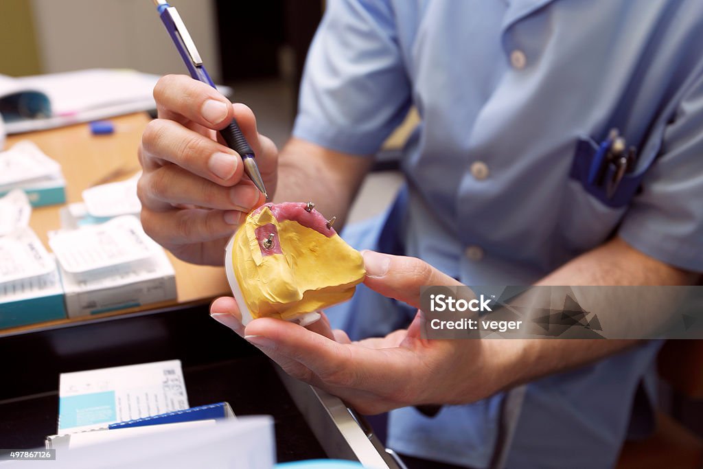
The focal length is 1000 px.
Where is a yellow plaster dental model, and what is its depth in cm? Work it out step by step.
Pixel: (290, 264)
Opposite edges: (224, 259), (363, 269)
Size in pixels = sqrt((363 - 224)^2 + (269 - 259)^2) = 139 px
Physical size ≈ 6.5 cm
Distance from the camera = focal length * physical size / size in pixels = 1000 * 6.5 / 139 = 46.8 cm
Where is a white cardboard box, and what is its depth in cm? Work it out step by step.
Pixel: (119, 286)
Opposite edges: (64, 297), (174, 275)
Size in pixels = sqrt((174 - 64)^2 + (297 - 275)^2) = 112 px
Physical size ≈ 6.1 cm
Distance from the camera = focal length * physical size / size in pixels = 1000 * 6.1 / 112 = 54.5 cm
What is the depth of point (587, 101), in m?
0.650
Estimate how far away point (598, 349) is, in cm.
64.0
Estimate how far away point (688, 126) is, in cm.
60.7
